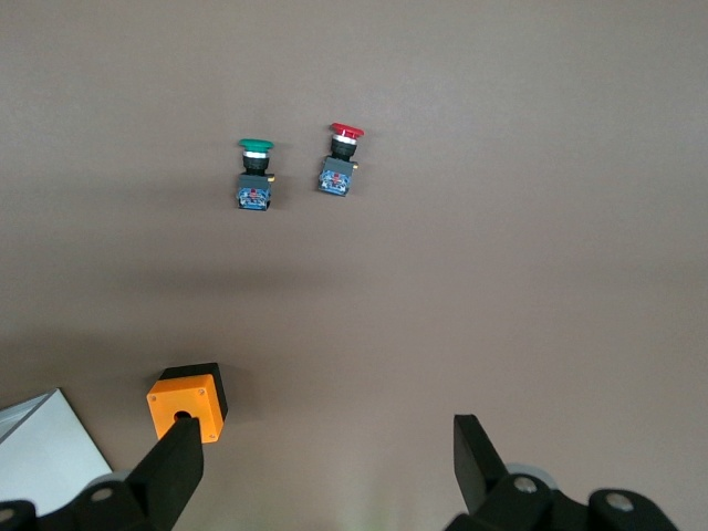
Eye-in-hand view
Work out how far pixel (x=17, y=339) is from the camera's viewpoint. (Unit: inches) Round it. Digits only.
21
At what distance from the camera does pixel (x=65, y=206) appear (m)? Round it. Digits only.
0.50
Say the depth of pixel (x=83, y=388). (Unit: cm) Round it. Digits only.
57
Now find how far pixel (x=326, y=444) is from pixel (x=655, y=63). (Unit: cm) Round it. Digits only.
65
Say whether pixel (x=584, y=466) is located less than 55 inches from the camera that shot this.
Yes.
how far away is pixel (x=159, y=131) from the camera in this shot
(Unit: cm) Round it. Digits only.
49
